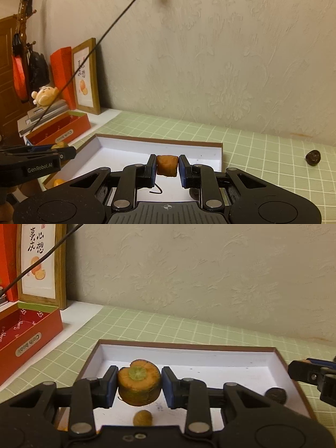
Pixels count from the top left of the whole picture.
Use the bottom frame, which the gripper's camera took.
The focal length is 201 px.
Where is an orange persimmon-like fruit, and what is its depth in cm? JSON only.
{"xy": [139, 387], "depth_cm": 13.2}
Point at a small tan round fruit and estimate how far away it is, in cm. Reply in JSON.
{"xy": [142, 418], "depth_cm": 23.7}
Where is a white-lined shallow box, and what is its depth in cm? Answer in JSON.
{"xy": [199, 356], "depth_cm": 33.4}
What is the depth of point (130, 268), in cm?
53.0
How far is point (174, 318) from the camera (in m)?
0.50
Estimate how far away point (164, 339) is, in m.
0.42
